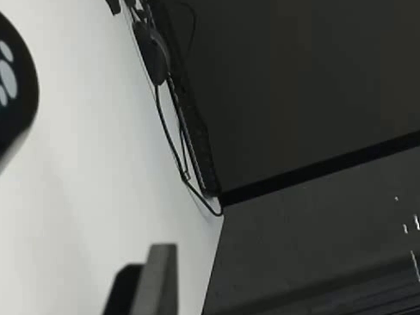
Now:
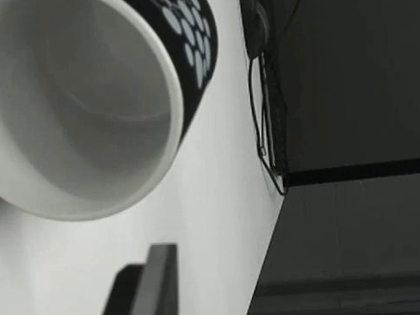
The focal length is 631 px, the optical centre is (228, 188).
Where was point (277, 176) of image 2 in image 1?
[210, 198]
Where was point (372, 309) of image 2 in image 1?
[343, 309]
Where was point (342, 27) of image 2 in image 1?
[245, 38]
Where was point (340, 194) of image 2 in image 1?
[288, 202]
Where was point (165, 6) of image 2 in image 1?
out of view
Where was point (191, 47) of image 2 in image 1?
out of view
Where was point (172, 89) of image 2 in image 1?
out of view
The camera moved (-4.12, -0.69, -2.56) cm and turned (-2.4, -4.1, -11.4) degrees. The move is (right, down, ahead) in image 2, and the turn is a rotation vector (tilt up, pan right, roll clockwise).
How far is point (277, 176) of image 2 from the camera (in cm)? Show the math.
In image 1: (210, 198)
Lens distortion: small
Corrected for the turn = (210, 198) rotated by (2.4, 4.1, 11.4) degrees = (256, 172)
Shift in x = 256 - 277 = -21 px
Pixels from centre = 256 - 228 = 28 px
Depth = (focal length * move right - pixels from centre * move ahead) / shift = (631 * (-4.12) - 28 * (-2.56)) / (-21) = (-2599.72 - (-71.68)) / (-21) = -2528.04 / (-21) = 120.4 cm
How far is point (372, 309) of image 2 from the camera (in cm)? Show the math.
In image 1: (343, 309)
Lens distortion: small
Corrected for the turn = (343, 309) rotated by (2.4, 4.1, 11.4) degrees = (365, 308)
Shift in x = 365 - 372 = -7 px, too small to triangulate
Depth ≈ 361.1 cm
